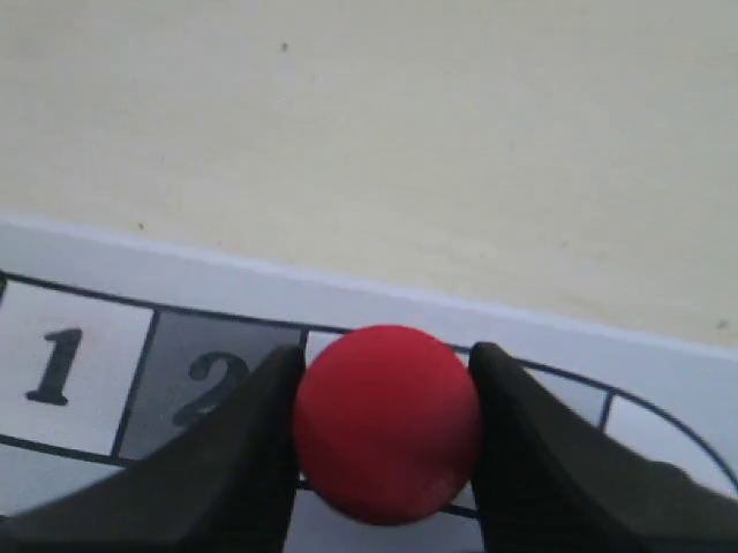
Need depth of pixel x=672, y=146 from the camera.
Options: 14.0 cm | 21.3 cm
21.3 cm
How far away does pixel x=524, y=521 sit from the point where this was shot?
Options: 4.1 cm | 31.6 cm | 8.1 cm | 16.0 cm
8.1 cm
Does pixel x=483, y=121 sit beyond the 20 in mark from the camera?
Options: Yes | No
No
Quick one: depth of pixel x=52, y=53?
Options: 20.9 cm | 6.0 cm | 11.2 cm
20.9 cm
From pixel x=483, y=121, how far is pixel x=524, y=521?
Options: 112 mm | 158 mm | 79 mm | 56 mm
158 mm
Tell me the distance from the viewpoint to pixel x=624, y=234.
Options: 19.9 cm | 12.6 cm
19.9 cm
